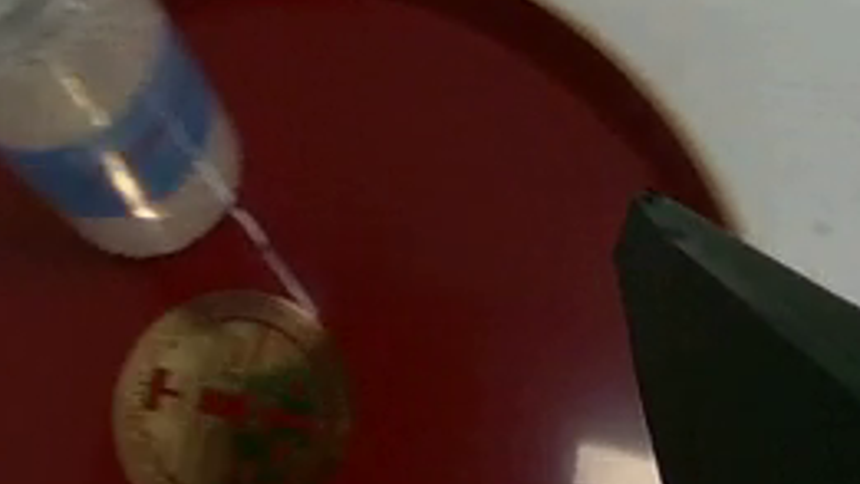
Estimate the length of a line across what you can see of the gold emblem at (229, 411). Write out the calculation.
True span ≈ 7.0 cm
Opposite edges: (113, 440), (347, 382)
Span in pixels = √((347 - 113)² + (440 - 382)²) = 241 px
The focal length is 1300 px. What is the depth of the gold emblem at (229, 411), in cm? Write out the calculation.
Distance from the camera = focal length · true span / span in pixels = 1300 · 7.0 / 241 = 37.8 cm
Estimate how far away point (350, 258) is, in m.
0.387
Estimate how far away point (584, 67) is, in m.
0.386
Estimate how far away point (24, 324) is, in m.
0.398
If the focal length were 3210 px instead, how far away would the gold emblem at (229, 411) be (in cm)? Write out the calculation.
Distance from the camera = focal length · true span / span in pixels = 3210 · 7.0 / 241 = 93.2 cm
